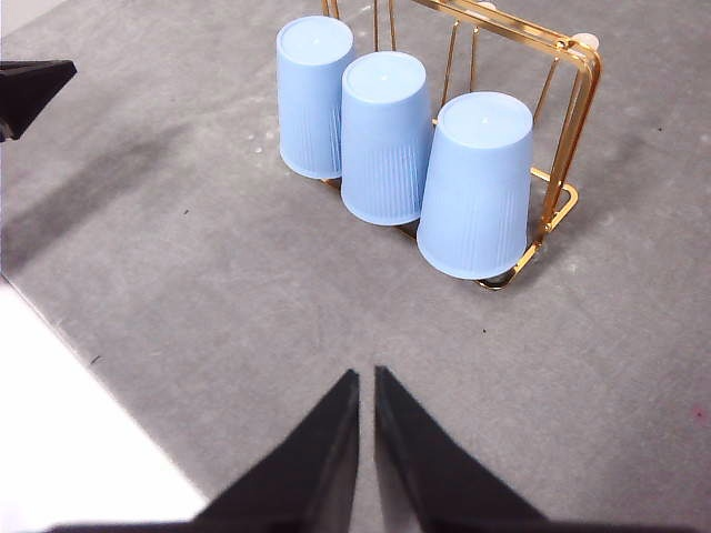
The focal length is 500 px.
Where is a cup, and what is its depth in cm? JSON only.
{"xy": [478, 191], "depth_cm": 30.1}
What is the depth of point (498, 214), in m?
0.313
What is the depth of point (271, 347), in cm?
39.6
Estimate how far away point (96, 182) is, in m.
0.523
